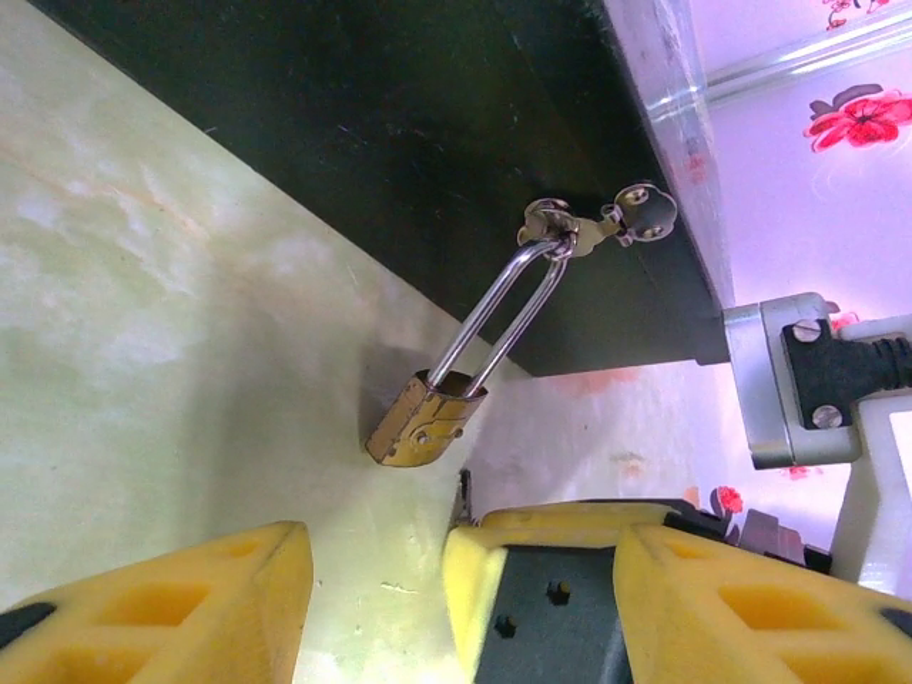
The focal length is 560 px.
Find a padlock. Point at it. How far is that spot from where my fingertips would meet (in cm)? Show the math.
Where the fingertips would meet: at (462, 516), depth: about 9.5 cm
Padlock: at (429, 413), depth: about 14.4 cm
Ahead = object depth - fingertip depth = 14.4 - 9.5 = 4.9 cm
Right of the fingertips: about -0.8 cm
Down from the fingertips: about -1.1 cm
Distance = sqrt(ahead^2 + right^2 + down^2) = sqrt(4.9^2 + (-0.8)^2 + (-1.1)^2) = 5.1 cm
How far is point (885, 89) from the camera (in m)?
0.655
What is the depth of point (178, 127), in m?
0.116
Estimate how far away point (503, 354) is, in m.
0.158
